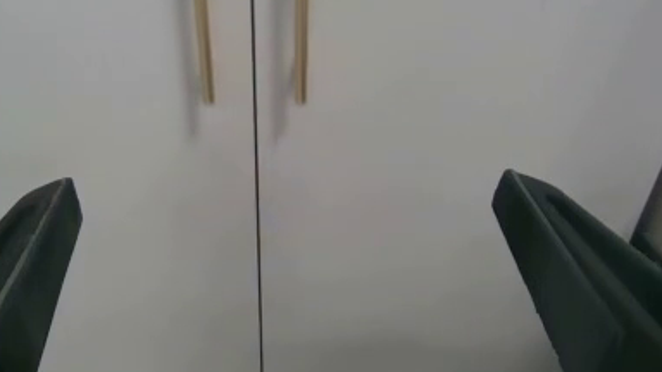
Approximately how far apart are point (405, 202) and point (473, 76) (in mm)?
141

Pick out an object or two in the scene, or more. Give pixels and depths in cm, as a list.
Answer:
- cabinet doors [423, 161]: 57.4 cm

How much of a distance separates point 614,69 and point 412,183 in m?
0.201

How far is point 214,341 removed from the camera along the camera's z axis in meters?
0.678

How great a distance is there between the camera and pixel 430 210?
0.607 m

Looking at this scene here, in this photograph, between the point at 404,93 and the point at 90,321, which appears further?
the point at 90,321

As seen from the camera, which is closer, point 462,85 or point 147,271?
point 462,85

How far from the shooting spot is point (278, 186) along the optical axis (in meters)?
0.571

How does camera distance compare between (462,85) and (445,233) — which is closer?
(462,85)

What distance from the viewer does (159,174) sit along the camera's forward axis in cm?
54.8

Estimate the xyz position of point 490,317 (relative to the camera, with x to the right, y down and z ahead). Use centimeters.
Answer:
(18.9, 15.9, 70.0)

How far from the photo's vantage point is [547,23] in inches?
20.31

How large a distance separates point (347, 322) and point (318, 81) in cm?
30.8

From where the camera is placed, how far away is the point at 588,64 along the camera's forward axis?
1.775 ft

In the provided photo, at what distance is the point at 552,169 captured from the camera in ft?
1.955

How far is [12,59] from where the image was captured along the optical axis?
470 millimetres

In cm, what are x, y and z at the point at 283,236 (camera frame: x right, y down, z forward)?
(-5.2, 5.5, 60.4)

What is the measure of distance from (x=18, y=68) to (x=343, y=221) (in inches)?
13.76
